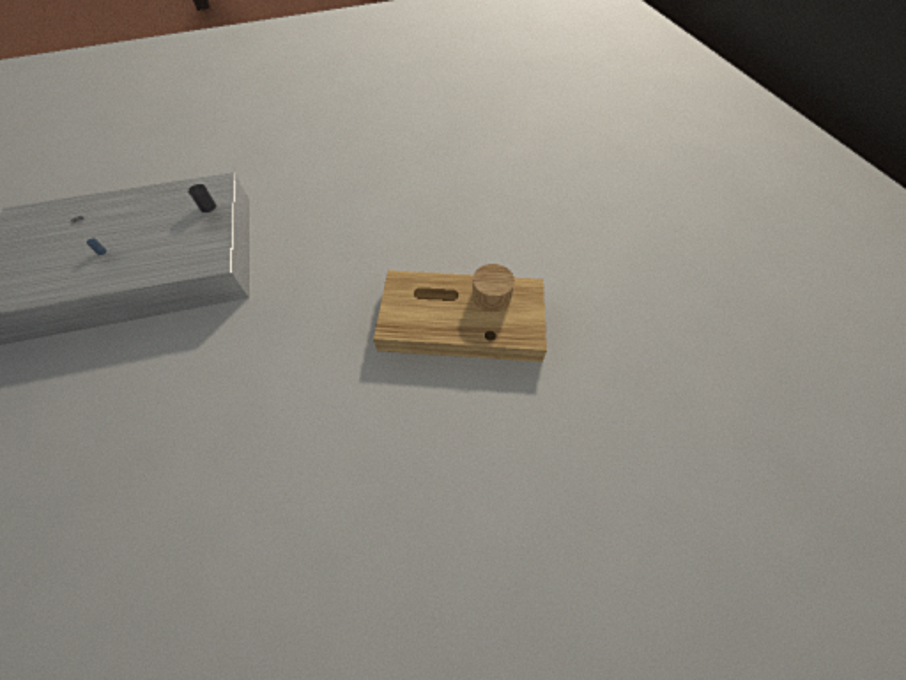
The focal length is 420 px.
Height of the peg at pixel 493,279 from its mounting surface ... 0.020 m
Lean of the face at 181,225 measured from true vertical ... 90 degrees
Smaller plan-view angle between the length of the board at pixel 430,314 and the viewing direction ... 85 degrees
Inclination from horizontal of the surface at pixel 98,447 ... 0 degrees
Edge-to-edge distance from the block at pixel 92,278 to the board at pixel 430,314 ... 0.115 m
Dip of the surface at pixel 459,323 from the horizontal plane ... 0 degrees
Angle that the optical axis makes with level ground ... 58 degrees
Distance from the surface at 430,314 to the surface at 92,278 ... 0.257 m
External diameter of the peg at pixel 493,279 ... 0.031 m
